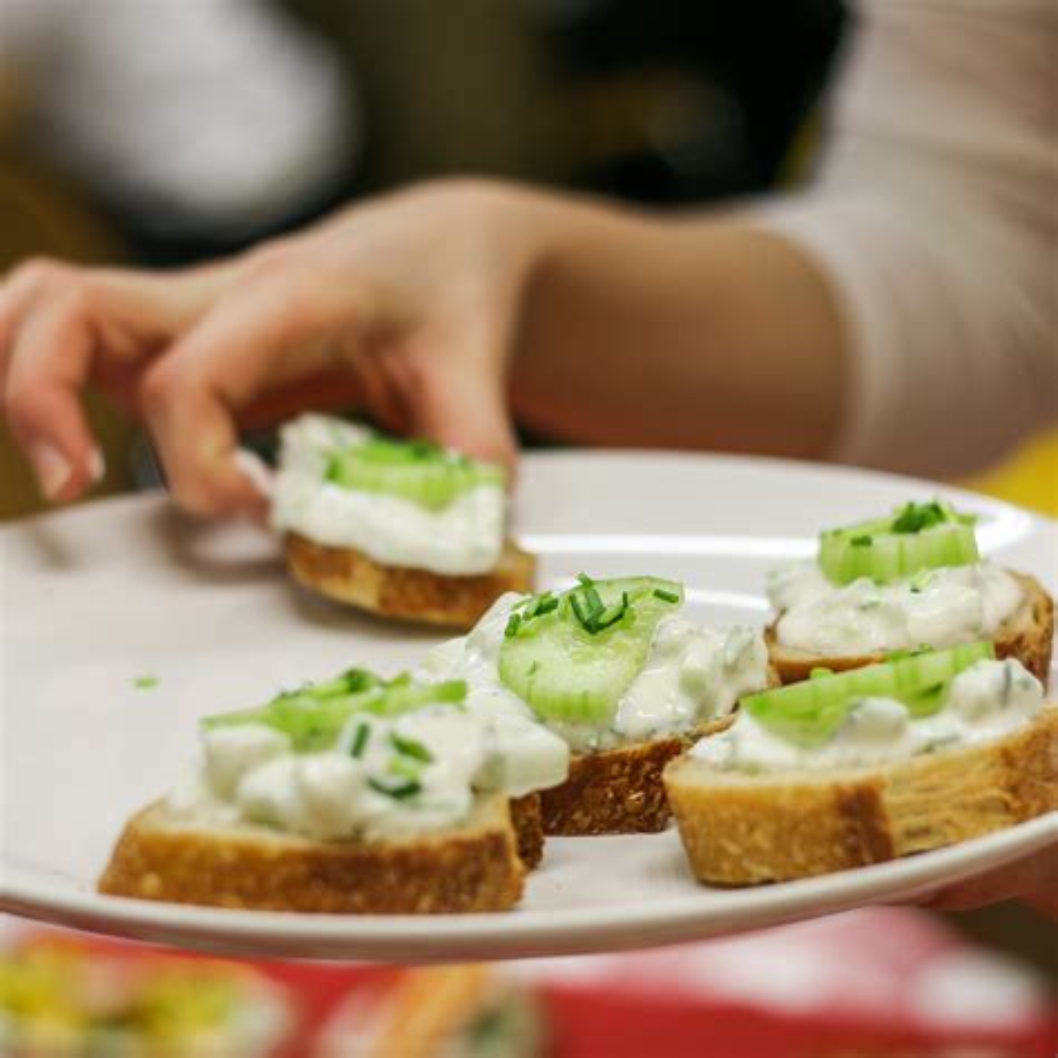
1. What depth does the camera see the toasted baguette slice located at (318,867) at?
It's roughly 42.6 centimeters from the lens.
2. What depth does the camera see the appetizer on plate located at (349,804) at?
It's roughly 42.0 centimeters from the lens.
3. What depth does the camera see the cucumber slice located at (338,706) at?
It's roughly 42.7 centimeters from the lens.
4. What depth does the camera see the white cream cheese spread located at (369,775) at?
It's roughly 42.2 centimeters from the lens.
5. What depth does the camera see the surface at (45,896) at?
It's roughly 41.0 centimeters from the lens.
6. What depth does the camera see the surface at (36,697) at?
It's roughly 54.2 centimeters from the lens.
